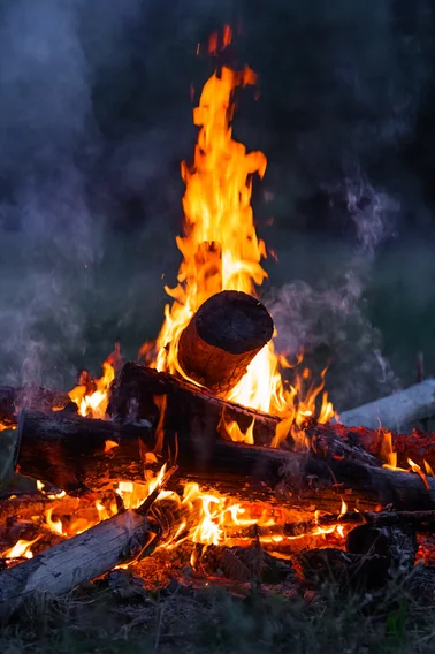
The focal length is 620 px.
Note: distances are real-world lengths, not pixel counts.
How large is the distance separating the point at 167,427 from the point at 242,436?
687 millimetres

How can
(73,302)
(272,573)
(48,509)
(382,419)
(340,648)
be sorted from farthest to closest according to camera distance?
(73,302) → (382,419) → (48,509) → (272,573) → (340,648)

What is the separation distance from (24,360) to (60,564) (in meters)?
8.80

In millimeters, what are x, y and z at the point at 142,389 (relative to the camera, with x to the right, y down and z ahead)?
(-606, 504, 4955)

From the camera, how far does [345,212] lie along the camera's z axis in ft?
53.3

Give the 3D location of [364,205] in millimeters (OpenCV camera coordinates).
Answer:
(3846, -3182, 16169)

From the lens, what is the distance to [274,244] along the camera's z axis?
15866 millimetres

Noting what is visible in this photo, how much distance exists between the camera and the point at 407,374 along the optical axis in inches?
634

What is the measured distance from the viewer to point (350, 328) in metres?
16.0

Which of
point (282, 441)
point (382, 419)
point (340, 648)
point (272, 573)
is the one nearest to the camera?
point (340, 648)

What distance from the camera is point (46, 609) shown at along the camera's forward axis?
3435 millimetres

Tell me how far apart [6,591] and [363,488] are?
9.19 feet

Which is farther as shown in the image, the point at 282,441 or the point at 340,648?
the point at 282,441

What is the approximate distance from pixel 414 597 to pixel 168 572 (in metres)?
1.75

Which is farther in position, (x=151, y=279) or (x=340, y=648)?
(x=151, y=279)

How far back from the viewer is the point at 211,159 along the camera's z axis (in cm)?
715

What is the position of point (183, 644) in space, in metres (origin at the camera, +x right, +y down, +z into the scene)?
(-0.17, 1.58, 3.07)

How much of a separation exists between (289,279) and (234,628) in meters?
12.1

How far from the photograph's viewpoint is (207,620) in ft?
11.0

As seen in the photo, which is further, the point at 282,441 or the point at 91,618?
the point at 282,441

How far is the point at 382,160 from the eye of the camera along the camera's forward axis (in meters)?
16.0

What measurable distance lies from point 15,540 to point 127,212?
1035 centimetres

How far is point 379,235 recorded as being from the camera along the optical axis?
16.8 m
